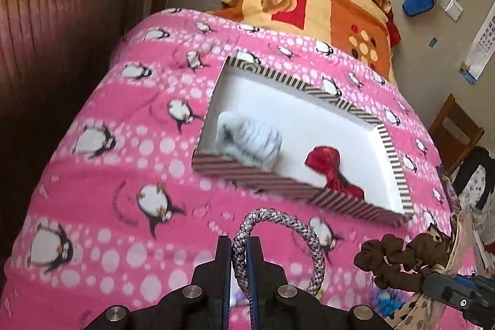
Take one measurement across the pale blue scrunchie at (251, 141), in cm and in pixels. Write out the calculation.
Real size ~ 7.7 cm
Opposite edges: (216, 129), (278, 152)
Size in the image = sqrt((278 - 216)**2 + (152 - 129)**2) = 66 px
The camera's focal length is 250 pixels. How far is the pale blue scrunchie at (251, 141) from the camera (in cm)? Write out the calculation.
Depth = focal length * real size / size in the image = 250 * 7.7 / 66 = 29.2 cm
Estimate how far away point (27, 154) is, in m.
0.30
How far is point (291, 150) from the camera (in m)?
0.34
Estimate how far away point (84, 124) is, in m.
0.25
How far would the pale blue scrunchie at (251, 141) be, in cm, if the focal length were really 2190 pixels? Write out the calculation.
Depth = focal length * real size / size in the image = 2190 * 7.7 / 66 = 255.5 cm
